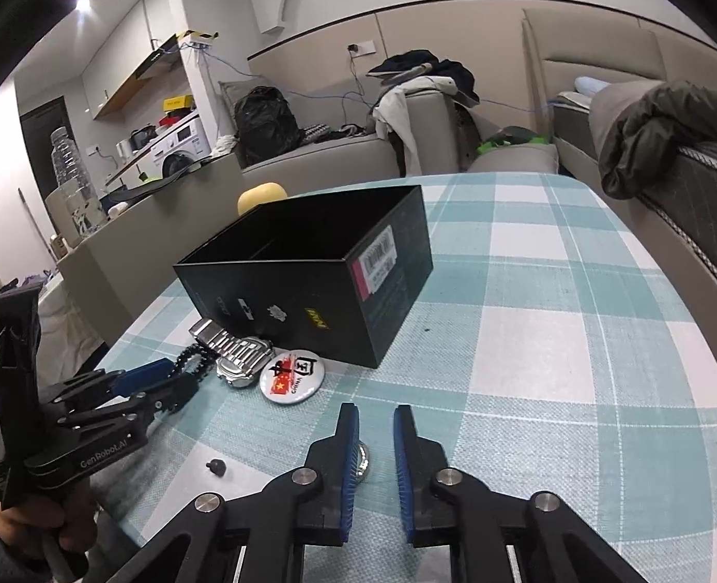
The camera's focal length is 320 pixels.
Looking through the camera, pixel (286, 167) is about one thousand four hundred seventy-five millimetres away.
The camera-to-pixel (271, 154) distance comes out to one thousand five hundred eighty-six millimetres.
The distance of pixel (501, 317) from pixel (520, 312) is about fifteen millimetres.
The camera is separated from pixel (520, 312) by one hundred ninety-two millimetres.
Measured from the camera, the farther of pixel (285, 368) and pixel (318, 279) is pixel (285, 368).
